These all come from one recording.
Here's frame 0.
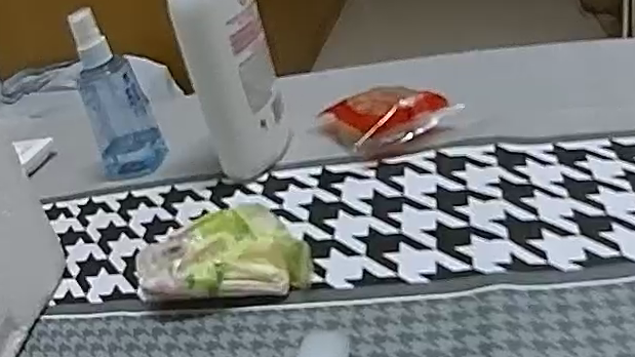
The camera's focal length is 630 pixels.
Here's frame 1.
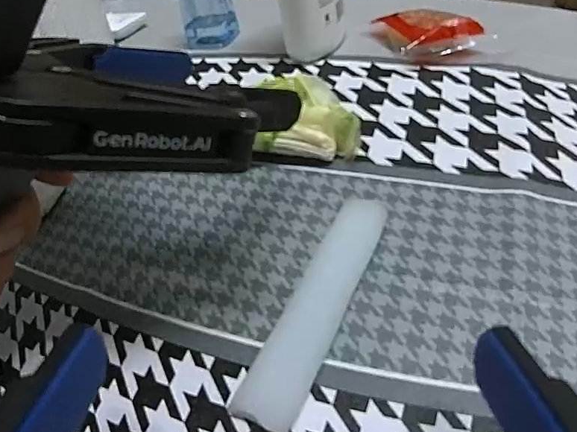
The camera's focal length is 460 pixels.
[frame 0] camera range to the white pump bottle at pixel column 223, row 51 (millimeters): 352
